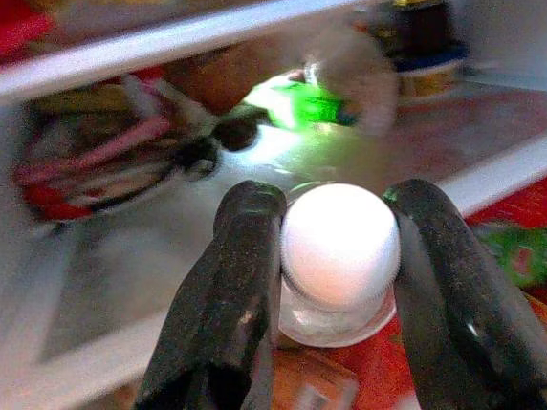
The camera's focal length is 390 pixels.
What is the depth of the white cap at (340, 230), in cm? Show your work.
True span ~ 2.8 cm
Edges: (340, 183), (340, 310)
Span in pixels = 310 - 183 = 127 px
Distance from the camera = focal length * true span / span in pixels = 390 * 2.8 / 127 = 8.6 cm
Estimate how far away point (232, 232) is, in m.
0.074
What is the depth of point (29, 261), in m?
0.328
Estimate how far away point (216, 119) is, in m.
0.425
